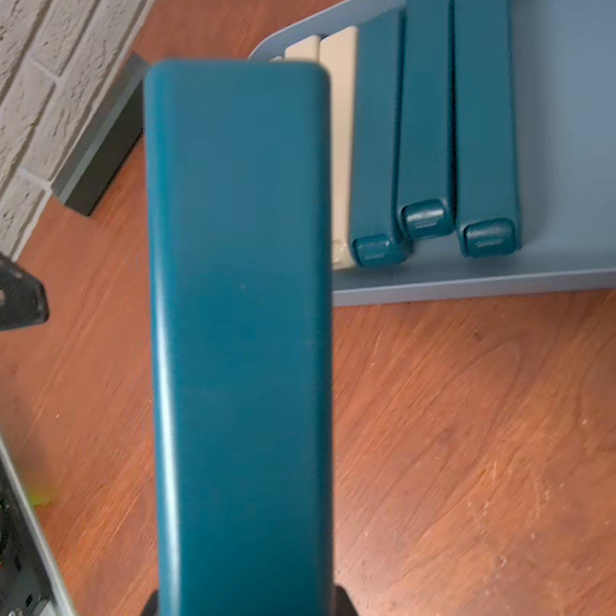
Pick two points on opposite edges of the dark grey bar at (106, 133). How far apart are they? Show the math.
Real size ≈ 5.0 cm
Edge pixels: (89, 123), (133, 149)
Size in pixels = √((133 - 89)² + (149 - 123)²) = 51 px
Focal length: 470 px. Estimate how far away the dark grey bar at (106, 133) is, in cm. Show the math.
Depth = focal length × real size / size in pixels = 470 × 5.0 / 51 = 46.1 cm
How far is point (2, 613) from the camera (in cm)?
42.7
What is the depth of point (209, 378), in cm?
6.7
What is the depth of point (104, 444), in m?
0.414
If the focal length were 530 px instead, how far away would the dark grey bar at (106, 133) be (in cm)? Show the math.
Depth = focal length × real size / size in pixels = 530 × 5.0 / 51 = 52.0 cm
